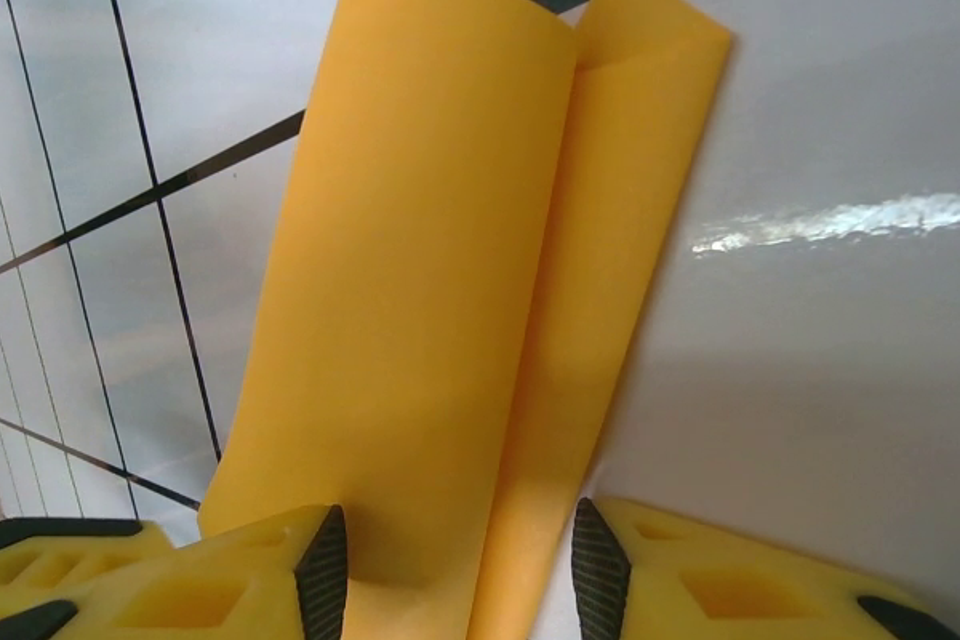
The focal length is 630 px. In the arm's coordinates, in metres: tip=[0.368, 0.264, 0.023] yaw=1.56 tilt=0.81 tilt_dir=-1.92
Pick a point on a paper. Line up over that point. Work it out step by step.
Paper: pixel (375, 407)
Spot straight below the gripper: (461, 534)
Offset right in the image: about -0.004 m
Offset up in the image: about 0.022 m
Image right, in the arm's axes = (cos(yaw), sin(yaw)) = (cos(1.56), sin(1.56)) = (0.011, 1.000)
Image up, in the arm's axes = (-sin(yaw), cos(yaw)) = (-1.000, 0.011)
Move = offset right * image right + offset up * image up = -0.004 * (0.011, 1.000) + 0.022 * (-1.000, 0.011) = (-0.022, -0.004) m
New position = tip + move = (0.368, 0.264) + (-0.022, -0.004) = (0.346, 0.260) m
Length of the move = sqrt((-0.022)^2 + (-0.004)^2) = 0.022 m
Lined up already (within 0.02 m)? 0.022 >= 0.02, so no
